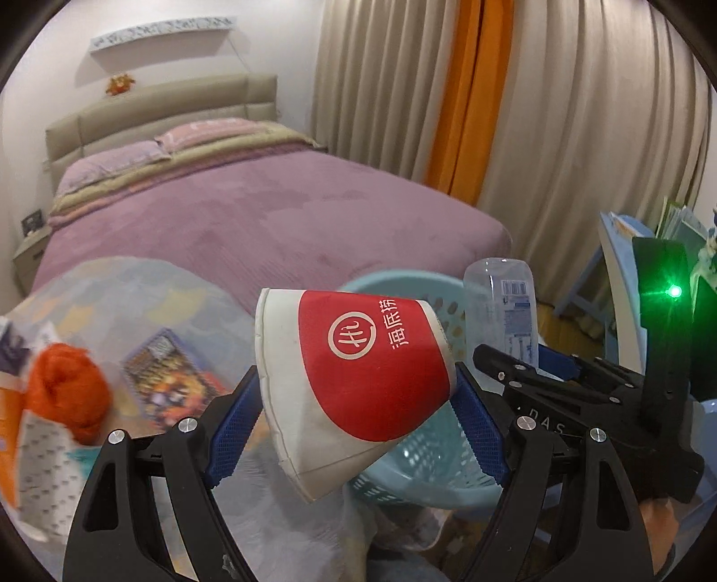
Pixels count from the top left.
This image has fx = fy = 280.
Query: Farther one, pixel x=360, y=522 or pixel x=167, y=182? Use a full sentence.
Result: Comparing pixel x=360, y=522 with pixel x=167, y=182, the object at greater depth is pixel x=167, y=182.
Query: Determine whether pixel x=245, y=103 or the purple cover near x=251, y=211 is closer to the camera. Use a full sentence.
Result: Of pixel x=245, y=103 and the purple cover near x=251, y=211, the one in front from the camera's view is the purple cover near x=251, y=211.
Query: What's the z-distance of the bottle from the camera? No need to be exact. Use a full sentence.
Result: In camera coordinates, the bottle has a depth of 18cm.
Query: Find a booklet and give the pixel.
Result: x=175, y=372
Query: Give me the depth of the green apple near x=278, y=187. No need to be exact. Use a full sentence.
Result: The camera can't see the green apple from here.
